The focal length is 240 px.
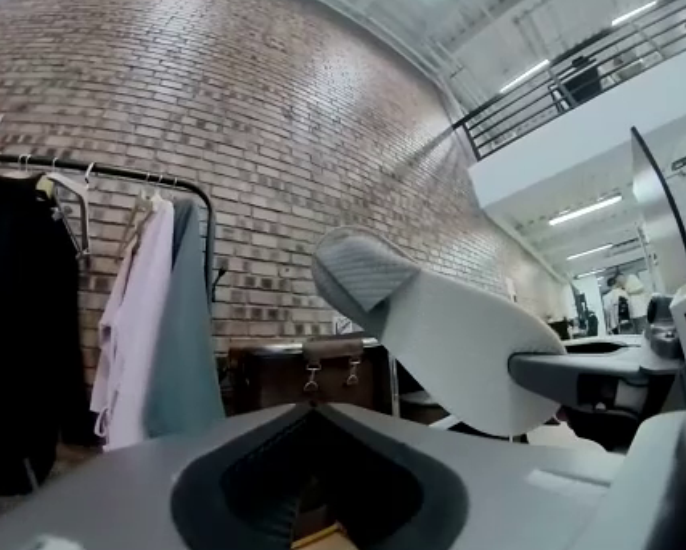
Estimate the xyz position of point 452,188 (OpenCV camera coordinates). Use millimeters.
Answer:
(1151, -898, 2405)

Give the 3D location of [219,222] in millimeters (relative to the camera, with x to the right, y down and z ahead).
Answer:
(-472, -206, 850)

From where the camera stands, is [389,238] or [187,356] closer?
[187,356]

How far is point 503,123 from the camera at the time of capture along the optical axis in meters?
3.464

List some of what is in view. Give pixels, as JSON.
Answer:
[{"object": "clothes rack", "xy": [24, 158]}]

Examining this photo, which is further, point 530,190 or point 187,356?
point 530,190

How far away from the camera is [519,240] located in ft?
12.668

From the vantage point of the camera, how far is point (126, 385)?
0.245 meters

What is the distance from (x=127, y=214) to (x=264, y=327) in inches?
25.42

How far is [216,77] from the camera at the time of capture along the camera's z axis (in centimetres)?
100.6

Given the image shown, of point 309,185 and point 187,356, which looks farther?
point 309,185

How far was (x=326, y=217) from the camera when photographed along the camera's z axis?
119.8cm

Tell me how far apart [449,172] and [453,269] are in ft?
4.071

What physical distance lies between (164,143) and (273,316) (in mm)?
851

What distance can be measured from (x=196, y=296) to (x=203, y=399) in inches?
6.64

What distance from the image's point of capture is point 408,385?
1.036 m

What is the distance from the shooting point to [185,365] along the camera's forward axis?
0.997ft

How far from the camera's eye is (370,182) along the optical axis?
1.516 metres
